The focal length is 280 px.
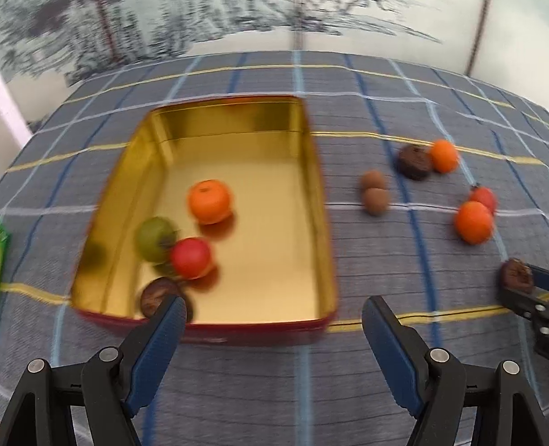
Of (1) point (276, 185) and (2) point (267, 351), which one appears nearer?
(2) point (267, 351)

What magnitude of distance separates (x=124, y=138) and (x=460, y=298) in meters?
0.428

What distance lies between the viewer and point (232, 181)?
0.268 metres

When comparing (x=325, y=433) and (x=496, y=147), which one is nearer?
(x=325, y=433)

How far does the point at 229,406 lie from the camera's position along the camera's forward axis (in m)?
0.149

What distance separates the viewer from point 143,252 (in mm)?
190

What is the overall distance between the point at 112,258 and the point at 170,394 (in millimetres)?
122

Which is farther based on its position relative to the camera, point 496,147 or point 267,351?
point 496,147

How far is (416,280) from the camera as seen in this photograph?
0.198 m

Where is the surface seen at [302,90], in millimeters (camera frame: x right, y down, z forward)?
(42, -199, 380)

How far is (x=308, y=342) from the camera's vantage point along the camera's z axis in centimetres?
17.1

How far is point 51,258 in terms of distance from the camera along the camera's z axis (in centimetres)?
21.5

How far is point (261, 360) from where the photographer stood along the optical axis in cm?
16.9

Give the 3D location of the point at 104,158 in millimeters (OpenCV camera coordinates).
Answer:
(-224, -85, 305)

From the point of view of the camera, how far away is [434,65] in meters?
0.568

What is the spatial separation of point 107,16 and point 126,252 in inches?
26.61

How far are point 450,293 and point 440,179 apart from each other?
0.137 m
